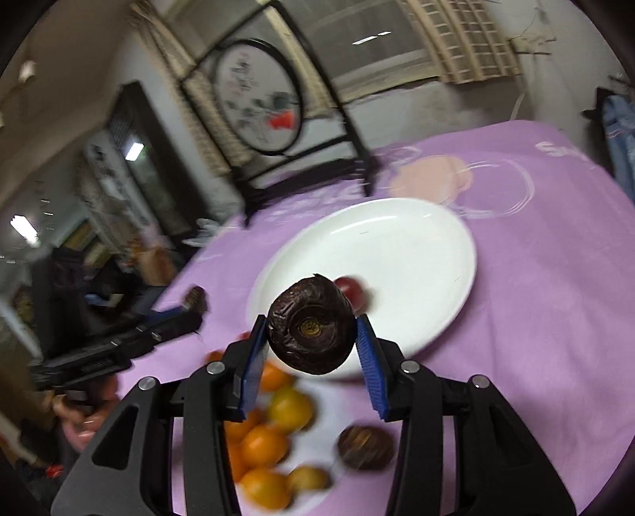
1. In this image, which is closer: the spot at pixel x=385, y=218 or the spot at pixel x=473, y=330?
the spot at pixel x=473, y=330
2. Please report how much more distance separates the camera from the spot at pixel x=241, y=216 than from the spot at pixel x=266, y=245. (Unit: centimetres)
~17.3 cm
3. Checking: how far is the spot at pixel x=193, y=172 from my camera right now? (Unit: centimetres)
~148.1 cm
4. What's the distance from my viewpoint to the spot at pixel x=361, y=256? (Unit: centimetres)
~30.2 cm
